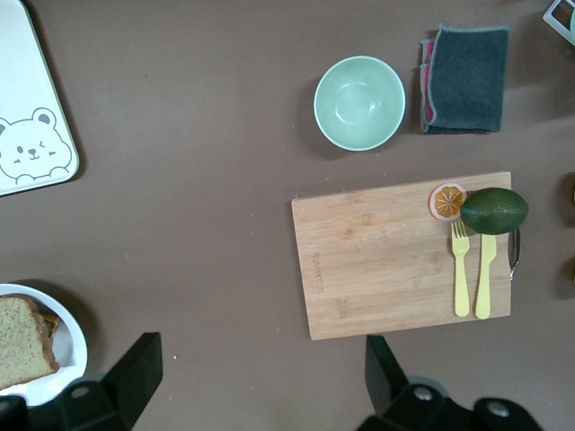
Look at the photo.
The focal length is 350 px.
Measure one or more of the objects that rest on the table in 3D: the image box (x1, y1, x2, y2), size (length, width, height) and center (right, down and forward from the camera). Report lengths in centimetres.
folded dark green cloth: [420, 26, 509, 134]; [14.1, 11.6, 4.0]; [24.5, -18.6, 47.9] cm
mint green bowl: [314, 56, 405, 151]; [11.9, 11.6, 4.8]; [9.7, -15.3, 48.5] cm

